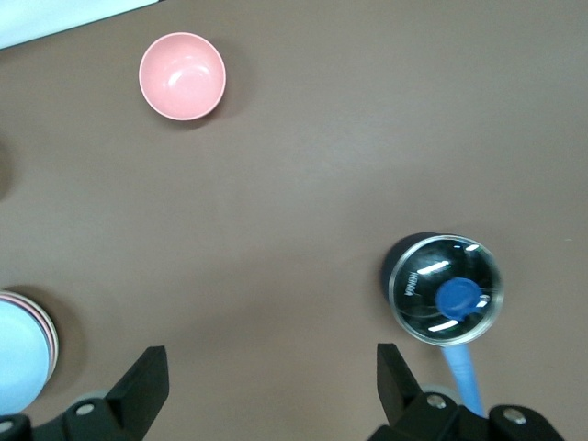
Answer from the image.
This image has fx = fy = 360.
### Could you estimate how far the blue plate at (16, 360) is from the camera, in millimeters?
Approximately 598 mm.

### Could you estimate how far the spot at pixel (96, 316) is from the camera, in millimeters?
Approximately 634 mm.

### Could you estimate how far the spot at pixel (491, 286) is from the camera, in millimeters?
Approximately 545 mm.

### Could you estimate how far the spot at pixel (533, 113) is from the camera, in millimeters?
Approximately 603 mm.

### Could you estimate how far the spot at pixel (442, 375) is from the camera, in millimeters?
Approximately 634 mm.

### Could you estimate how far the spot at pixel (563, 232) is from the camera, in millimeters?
Approximately 615 mm.

